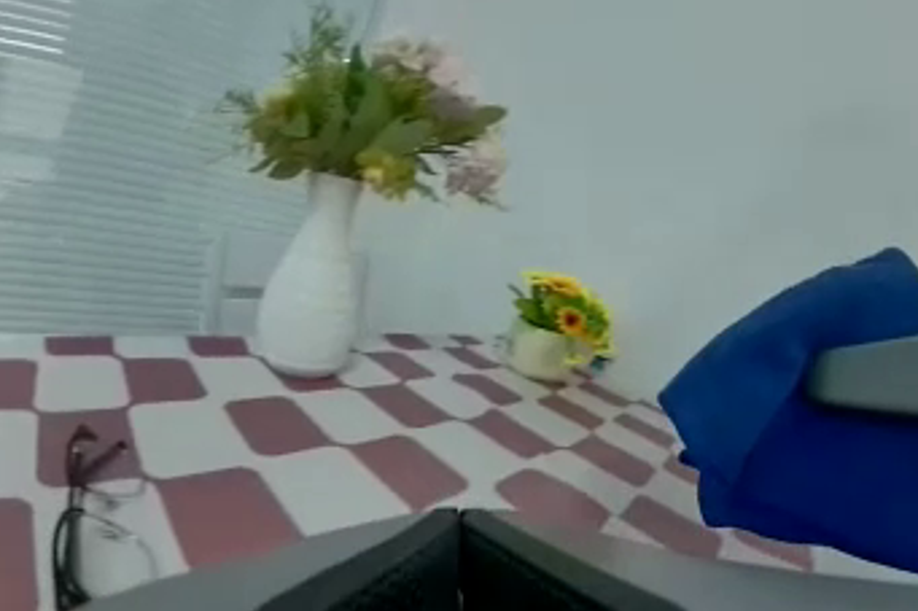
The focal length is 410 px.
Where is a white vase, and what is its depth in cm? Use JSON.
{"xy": [305, 332], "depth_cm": 37.6}
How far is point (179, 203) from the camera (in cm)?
67.1
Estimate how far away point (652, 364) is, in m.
0.617
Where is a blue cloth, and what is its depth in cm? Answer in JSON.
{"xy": [784, 466], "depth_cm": 16.0}
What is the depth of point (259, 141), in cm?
33.5
